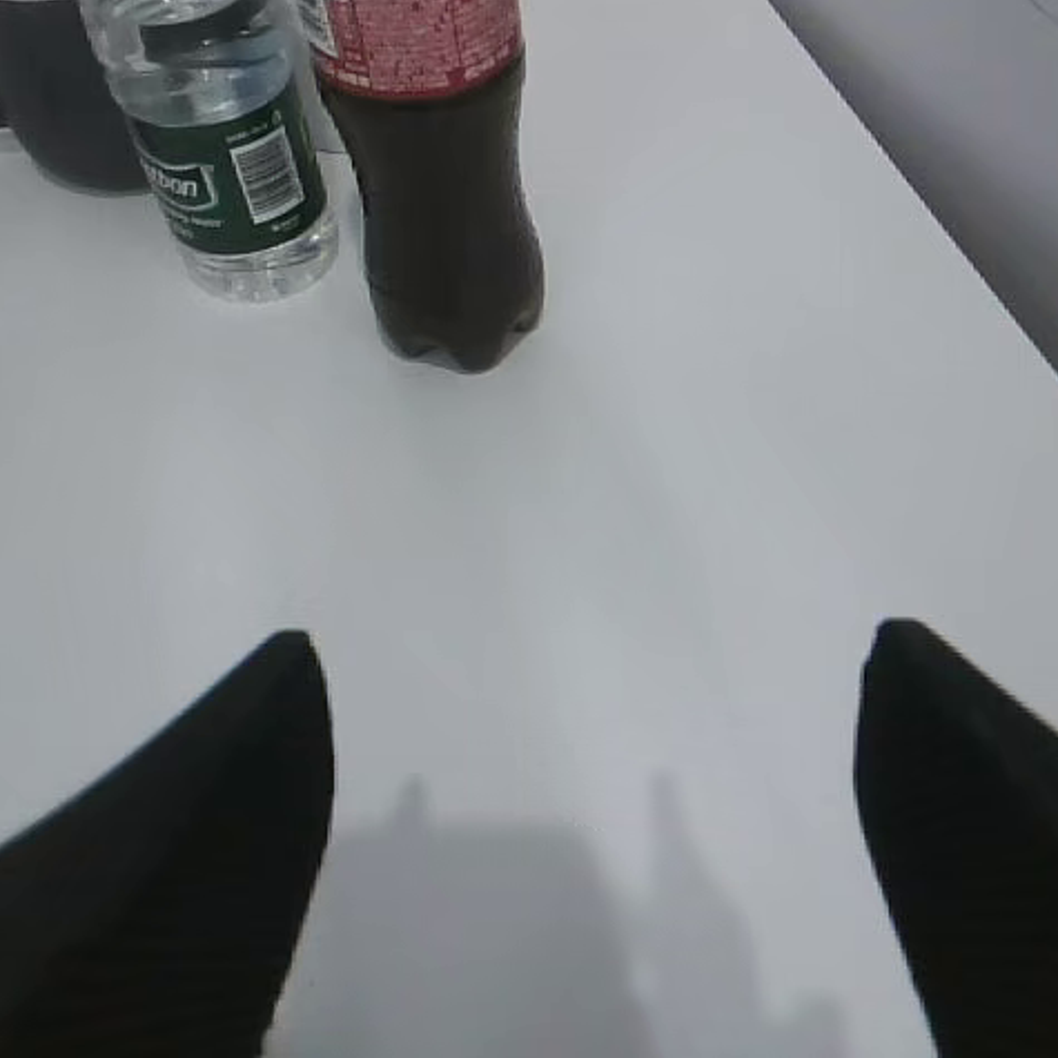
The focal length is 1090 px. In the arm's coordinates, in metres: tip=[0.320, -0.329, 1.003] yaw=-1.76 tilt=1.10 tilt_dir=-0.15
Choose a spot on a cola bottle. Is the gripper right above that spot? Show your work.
Cola bottle: pixel (430, 165)
Going straight down, the gripper lands at: (649, 1037)
Gap right in the image ≈ -0.048 m
Gap up in the image ≈ 0.205 m
Image right, in the arm's axes = (cos(yaw), sin(yaw)) = (cos(-1.76), sin(-1.76)) = (-0.188, -0.982)
Image up, in the arm's axes = (-sin(yaw), cos(yaw)) = (0.982, -0.188)
Move = gap right × image right + gap up × image up = -0.048 × (-0.188, -0.982) + 0.205 × (0.982, -0.188) = (0.210, 0.009) m
Target = tip + move = (0.320, -0.329) + (0.210, 0.009) = (0.530, -0.320) m
Length of the move = √(0.210² + 0.009²) = 0.210 m
Lined up (within 0.02 m)? 0.210 ≥ 0.02, so no
